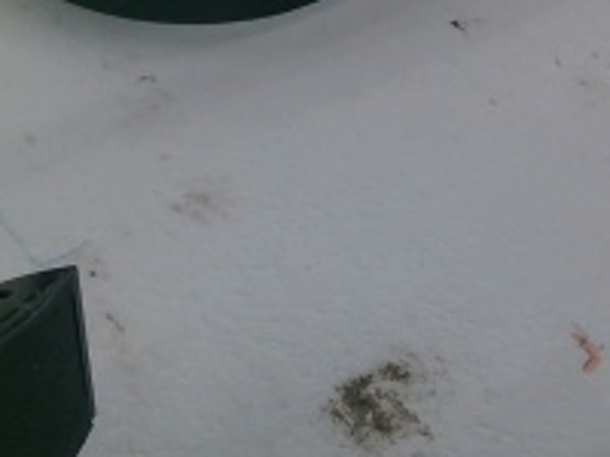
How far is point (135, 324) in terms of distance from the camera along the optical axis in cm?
15.7

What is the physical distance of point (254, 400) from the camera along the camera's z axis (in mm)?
147

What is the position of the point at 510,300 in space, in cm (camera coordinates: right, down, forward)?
(5.4, 1.9, 17.0)

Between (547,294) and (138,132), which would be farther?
(138,132)

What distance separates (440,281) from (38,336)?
0.115m

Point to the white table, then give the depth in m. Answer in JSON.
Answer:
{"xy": [486, 169], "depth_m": 0.200}

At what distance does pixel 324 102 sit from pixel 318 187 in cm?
3.8

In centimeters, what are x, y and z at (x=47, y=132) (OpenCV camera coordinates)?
(-7.4, -2.7, 19.6)

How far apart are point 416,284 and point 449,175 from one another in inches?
1.72

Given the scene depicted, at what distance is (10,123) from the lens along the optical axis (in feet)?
0.648

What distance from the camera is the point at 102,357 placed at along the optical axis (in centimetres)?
15.1

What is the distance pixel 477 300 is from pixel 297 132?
0.076 m

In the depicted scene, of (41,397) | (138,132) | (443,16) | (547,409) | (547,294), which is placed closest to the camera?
(41,397)

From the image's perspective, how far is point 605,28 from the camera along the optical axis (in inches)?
10.13

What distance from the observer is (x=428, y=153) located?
20.3 centimetres

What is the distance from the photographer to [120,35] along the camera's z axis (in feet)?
0.752

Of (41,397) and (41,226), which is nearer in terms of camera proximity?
(41,397)

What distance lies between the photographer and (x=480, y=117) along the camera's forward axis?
8.52 inches
